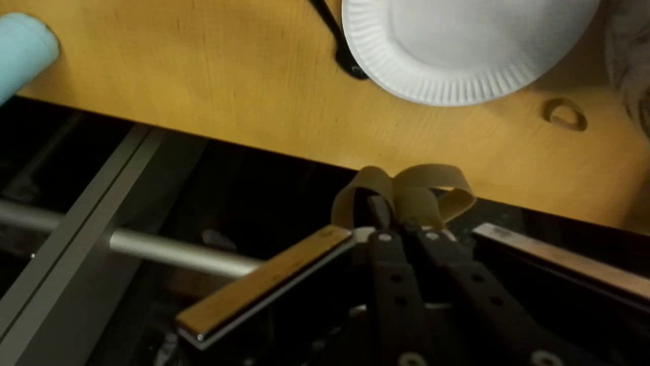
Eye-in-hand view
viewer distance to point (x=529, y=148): 0.479 m.
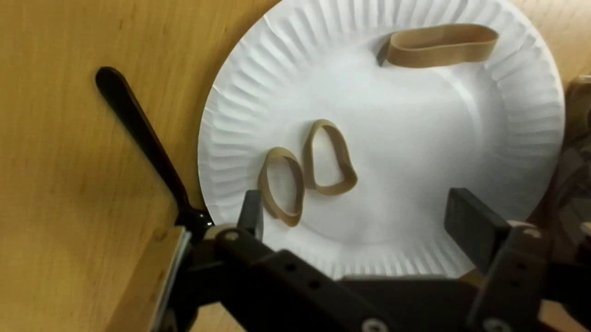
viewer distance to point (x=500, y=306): 0.073 m.
